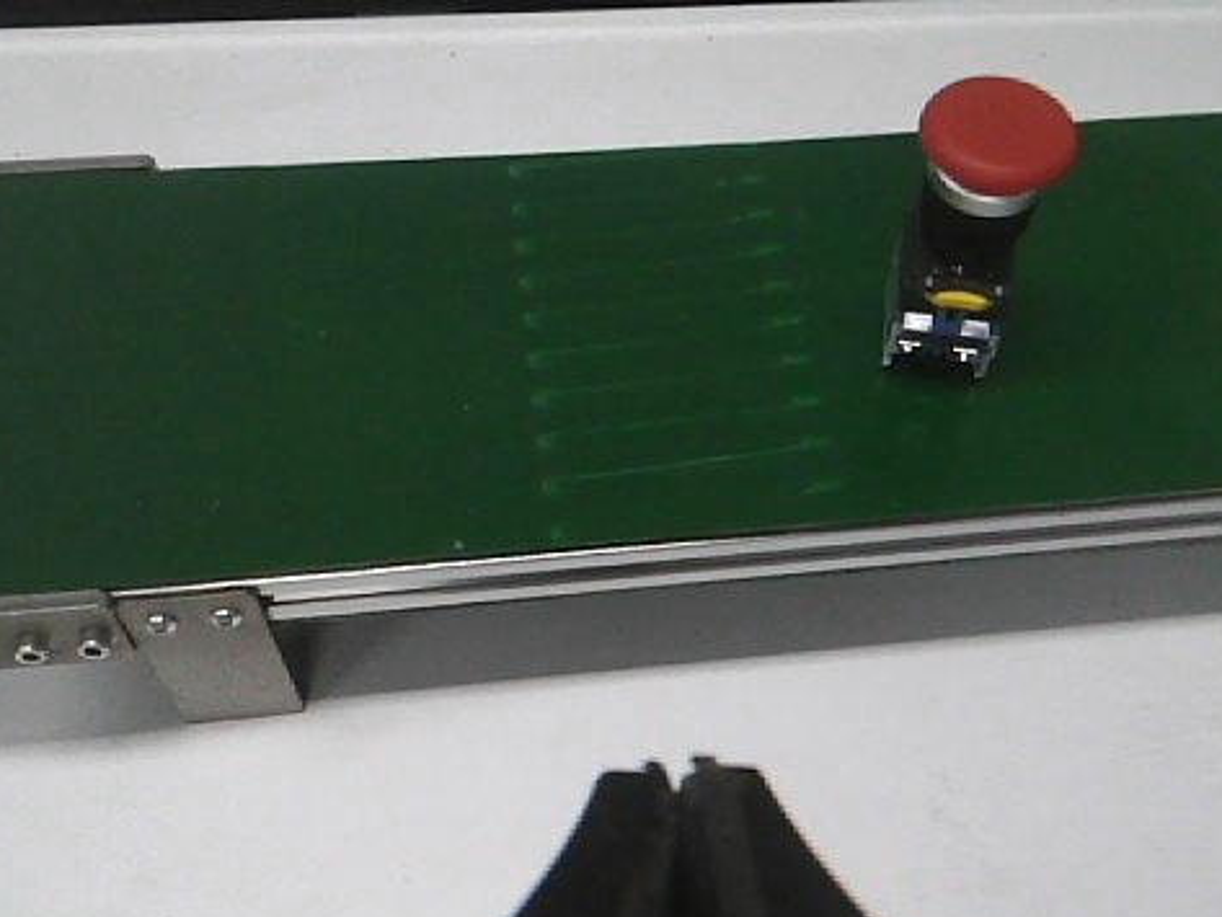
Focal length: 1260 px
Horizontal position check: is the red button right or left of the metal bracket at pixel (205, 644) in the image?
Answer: Right.
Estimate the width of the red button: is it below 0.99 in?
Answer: Nope.
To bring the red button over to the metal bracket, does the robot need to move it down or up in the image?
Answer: Down.
